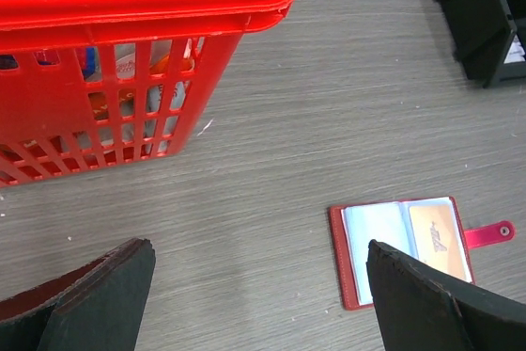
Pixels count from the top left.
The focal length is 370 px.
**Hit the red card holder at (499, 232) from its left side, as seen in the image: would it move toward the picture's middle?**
no

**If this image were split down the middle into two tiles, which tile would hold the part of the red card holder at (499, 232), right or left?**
right

